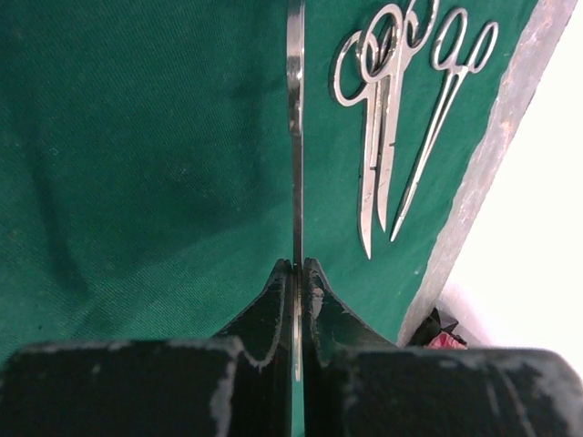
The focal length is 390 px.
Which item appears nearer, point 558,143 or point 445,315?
point 558,143

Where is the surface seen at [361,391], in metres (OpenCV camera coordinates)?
(0.006, 0.014, 0.031)

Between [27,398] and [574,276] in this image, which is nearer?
[27,398]

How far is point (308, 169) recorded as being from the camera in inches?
6.22

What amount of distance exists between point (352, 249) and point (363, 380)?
199 millimetres

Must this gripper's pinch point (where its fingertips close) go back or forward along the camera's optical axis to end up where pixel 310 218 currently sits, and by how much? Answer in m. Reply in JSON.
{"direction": "forward", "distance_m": 0.028}

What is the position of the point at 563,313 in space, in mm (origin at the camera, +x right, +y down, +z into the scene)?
(310, 109, 435)

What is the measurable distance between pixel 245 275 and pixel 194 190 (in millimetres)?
54

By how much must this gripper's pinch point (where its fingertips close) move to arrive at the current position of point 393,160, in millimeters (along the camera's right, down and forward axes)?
(52, -50, 60)

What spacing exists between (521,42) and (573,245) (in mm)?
247

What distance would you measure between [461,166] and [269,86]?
0.220 meters

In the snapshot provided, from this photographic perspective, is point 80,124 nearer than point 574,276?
Yes

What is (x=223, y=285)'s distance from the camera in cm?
15.5

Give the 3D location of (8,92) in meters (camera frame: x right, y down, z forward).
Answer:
(-0.054, -0.024, 0.076)

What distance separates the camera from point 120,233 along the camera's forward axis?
11.0cm

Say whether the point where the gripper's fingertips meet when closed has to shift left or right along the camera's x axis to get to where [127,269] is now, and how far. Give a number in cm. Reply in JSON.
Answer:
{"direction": "left", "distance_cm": 5.1}

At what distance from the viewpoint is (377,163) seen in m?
0.197

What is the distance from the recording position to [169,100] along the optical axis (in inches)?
3.97

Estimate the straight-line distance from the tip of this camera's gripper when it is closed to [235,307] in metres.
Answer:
0.038

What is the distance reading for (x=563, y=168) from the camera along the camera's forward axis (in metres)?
0.385

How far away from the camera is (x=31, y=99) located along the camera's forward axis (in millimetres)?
79

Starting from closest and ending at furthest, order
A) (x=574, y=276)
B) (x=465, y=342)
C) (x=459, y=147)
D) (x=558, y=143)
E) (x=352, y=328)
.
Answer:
(x=352, y=328) → (x=459, y=147) → (x=558, y=143) → (x=574, y=276) → (x=465, y=342)

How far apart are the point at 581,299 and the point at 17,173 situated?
0.511m

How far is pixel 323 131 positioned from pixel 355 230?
0.080m

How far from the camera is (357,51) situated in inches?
5.66

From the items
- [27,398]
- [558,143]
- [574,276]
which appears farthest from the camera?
[574,276]

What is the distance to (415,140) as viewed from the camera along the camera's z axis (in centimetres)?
21.7
